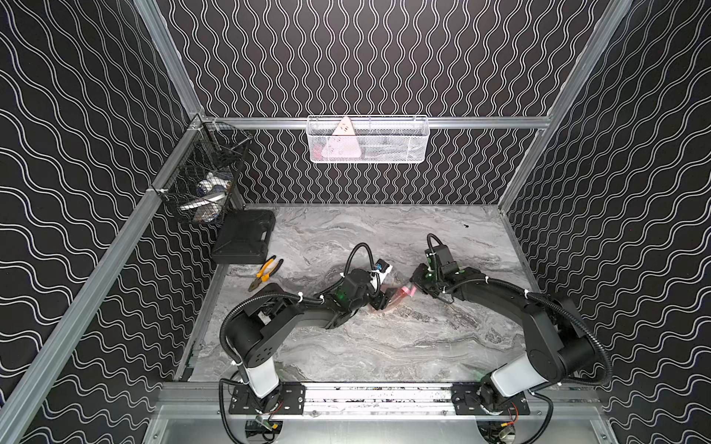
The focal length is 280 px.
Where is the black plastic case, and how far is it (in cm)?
(244, 235), 105.8 cm
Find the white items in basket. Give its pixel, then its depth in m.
(213, 189), 0.881 m
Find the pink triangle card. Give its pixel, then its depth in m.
(342, 142), 0.916 m
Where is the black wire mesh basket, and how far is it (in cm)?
(199, 188), 85.9 cm
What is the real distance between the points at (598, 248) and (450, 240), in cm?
45.6
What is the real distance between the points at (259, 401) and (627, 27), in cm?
128.3
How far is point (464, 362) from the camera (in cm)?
82.5
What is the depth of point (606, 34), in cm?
74.1
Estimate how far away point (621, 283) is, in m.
0.693
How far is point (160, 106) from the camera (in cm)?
77.3
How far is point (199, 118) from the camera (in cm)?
91.7
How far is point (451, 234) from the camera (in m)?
1.137
